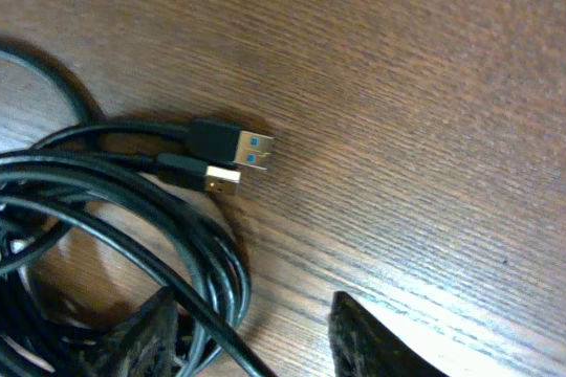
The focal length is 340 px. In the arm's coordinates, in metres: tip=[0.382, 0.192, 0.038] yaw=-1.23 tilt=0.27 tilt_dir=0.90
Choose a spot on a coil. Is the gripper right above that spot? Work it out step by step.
Coil: pixel (81, 226)
Where the gripper would land: (273, 247)
Error right in the picture ≈ -0.062 m
Error up in the picture ≈ 0.017 m
Picture right, in the arm's axes = (cos(yaw), sin(yaw)) = (cos(-1.23), sin(-1.23)) = (0.334, -0.942)
Picture up, in the arm's axes = (-sin(yaw), cos(yaw)) = (0.942, 0.334)
Move = error right * picture right + error up * picture up = -0.062 * (0.334, -0.942) + 0.017 * (0.942, 0.334) = (-0.005, 0.064) m
New position = tip + move = (0.382, 0.192) + (-0.005, 0.064) = (0.377, 0.256) m
Length of the move = sqrt((-0.005)^2 + 0.064^2) = 0.064 m
Lined up (within 0.02 m)? 0.064 >= 0.02, so no
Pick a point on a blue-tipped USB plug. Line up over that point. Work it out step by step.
Blue-tipped USB plug: pixel (237, 147)
Where the gripper would land: (273, 247)
Error right in the picture ≈ -0.014 m
Error up in the picture ≈ 0.042 m
Picture right, in the arm's axes = (cos(yaw), sin(yaw)) = (cos(-1.23), sin(-1.23)) = (0.334, -0.942)
Picture up, in the arm's axes = (-sin(yaw), cos(yaw)) = (0.942, 0.334)
Move = error right * picture right + error up * picture up = -0.014 * (0.334, -0.942) + 0.042 * (0.942, 0.334) = (0.035, 0.027) m
New position = tip + move = (0.382, 0.192) + (0.035, 0.027) = (0.417, 0.219) m
Length of the move = sqrt(0.035^2 + 0.027^2) = 0.044 m
Lined up to begin with (within 0.02 m)? 0.044 >= 0.02, so no
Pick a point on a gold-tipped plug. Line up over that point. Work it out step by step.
Gold-tipped plug: pixel (222, 179)
Where the gripper would land: (273, 247)
Error right in the picture ≈ -0.019 m
Error up in the picture ≈ 0.030 m
Picture right, in the arm's axes = (cos(yaw), sin(yaw)) = (cos(-1.23), sin(-1.23)) = (0.334, -0.942)
Picture up, in the arm's axes = (-sin(yaw), cos(yaw)) = (0.942, 0.334)
Move = error right * picture right + error up * picture up = -0.019 * (0.334, -0.942) + 0.030 * (0.942, 0.334) = (0.022, 0.028) m
New position = tip + move = (0.382, 0.192) + (0.022, 0.028) = (0.404, 0.220) m
Length of the move = sqrt(0.022^2 + 0.028^2) = 0.036 m
Lined up to begin with (within 0.02 m)? 0.036 >= 0.02, so no
